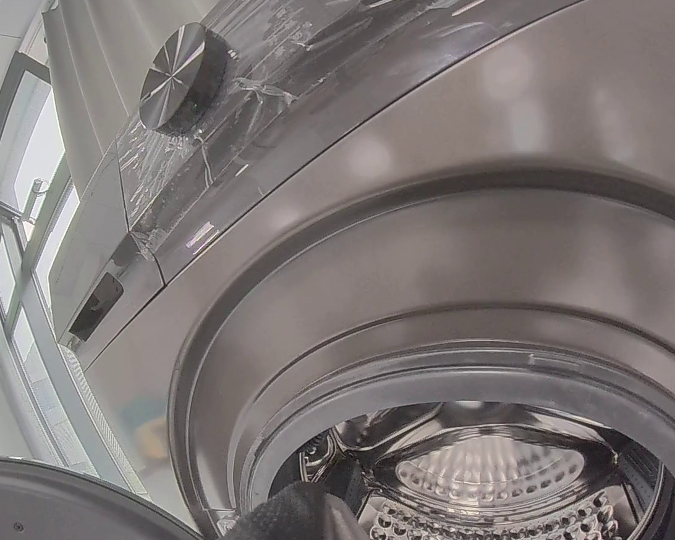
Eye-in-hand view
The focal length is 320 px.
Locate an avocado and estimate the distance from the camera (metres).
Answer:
Not in frame
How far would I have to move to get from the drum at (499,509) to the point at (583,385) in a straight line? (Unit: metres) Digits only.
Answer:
0.424
